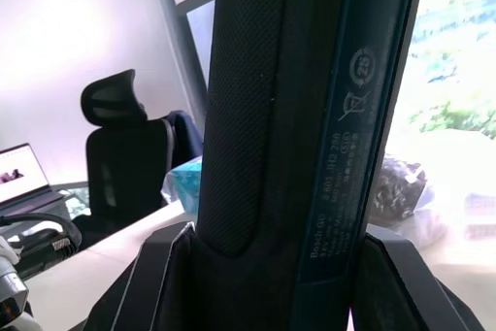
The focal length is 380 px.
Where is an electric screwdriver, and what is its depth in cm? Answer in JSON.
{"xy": [305, 75], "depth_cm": 5.9}
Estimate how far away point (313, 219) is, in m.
0.067
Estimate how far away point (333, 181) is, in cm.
6.5
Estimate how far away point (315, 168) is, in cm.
6.3
